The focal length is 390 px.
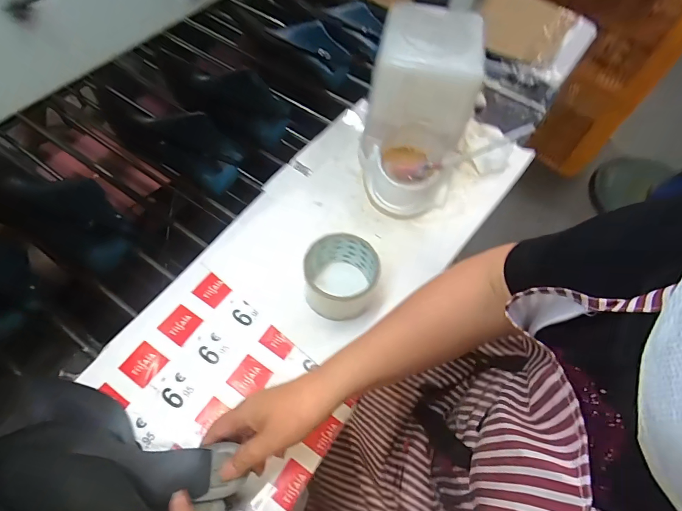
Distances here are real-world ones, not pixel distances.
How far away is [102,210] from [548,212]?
1.807 m

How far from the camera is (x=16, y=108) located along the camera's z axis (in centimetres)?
24.7

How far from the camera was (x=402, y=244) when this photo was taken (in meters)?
0.535

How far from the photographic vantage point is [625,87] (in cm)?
141.4

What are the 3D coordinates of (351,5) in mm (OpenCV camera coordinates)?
(22, -540, 838)

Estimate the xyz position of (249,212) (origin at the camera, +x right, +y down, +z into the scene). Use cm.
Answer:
(-12.8, -6.0, 53.4)

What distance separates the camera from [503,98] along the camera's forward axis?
0.709 m

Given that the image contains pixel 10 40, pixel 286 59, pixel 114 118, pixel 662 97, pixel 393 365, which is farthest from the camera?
pixel 662 97

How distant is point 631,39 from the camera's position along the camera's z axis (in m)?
1.253

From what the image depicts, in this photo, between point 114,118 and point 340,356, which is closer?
point 340,356

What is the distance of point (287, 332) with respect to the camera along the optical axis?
1.495 ft

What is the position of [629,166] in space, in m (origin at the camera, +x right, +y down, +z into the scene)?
(1.253, -0.388, 1.722)

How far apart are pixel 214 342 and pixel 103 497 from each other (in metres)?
0.169

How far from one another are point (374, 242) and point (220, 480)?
0.325 m

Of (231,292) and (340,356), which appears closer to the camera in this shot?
(340,356)

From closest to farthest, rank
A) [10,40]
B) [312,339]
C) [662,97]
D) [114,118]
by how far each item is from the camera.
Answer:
[10,40] → [312,339] → [114,118] → [662,97]

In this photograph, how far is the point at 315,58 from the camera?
0.747m

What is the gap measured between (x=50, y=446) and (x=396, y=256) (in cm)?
42.9

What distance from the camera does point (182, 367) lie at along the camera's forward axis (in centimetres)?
42.6

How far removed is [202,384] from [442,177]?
0.393m

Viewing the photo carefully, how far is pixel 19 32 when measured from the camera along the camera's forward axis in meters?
0.229

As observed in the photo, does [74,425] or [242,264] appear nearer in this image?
[74,425]

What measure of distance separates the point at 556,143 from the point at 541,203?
0.916 feet
